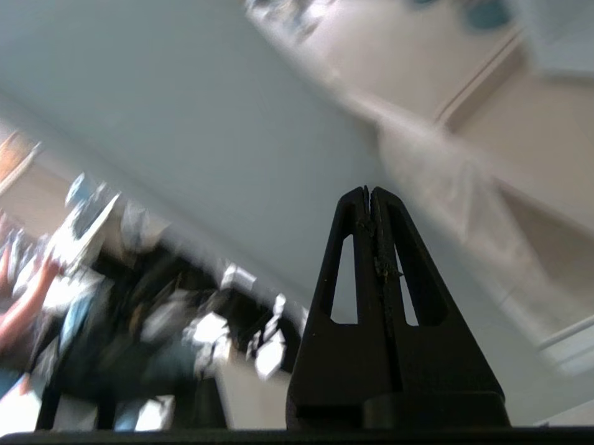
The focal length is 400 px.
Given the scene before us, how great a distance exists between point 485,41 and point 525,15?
228mm

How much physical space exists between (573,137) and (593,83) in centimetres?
7.9

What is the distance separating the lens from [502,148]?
0.492 meters

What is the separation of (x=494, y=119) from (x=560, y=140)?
0.349 feet

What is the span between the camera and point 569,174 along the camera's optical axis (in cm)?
40.6

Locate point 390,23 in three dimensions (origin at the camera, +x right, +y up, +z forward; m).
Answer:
(0.217, 0.465, 0.915)

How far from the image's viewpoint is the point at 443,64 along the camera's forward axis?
0.680 metres

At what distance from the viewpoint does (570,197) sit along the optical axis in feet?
1.287

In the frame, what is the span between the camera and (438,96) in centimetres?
64.2

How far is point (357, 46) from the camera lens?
973 mm

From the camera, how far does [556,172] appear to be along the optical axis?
41.8 cm

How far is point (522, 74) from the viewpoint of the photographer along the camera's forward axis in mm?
532

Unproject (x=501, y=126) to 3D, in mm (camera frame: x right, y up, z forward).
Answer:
(272, 129, 512)

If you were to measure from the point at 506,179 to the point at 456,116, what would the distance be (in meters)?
0.132

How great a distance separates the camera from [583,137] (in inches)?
16.46

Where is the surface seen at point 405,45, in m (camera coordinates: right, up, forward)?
(0.223, 0.367, 0.812)
